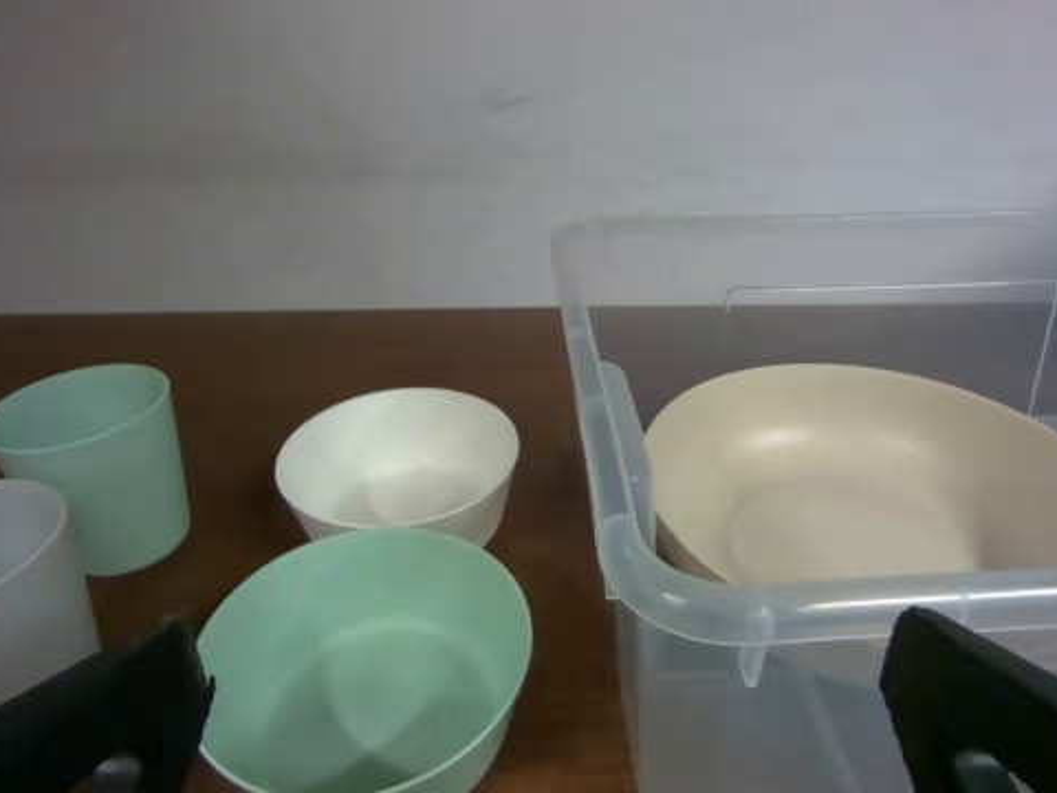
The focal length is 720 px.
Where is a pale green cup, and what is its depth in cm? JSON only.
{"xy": [113, 439], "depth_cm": 30.9}
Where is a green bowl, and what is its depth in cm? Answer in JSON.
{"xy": [366, 642], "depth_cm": 30.6}
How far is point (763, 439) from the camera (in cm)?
38.2
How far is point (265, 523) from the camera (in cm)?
38.1
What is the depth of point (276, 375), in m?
0.528
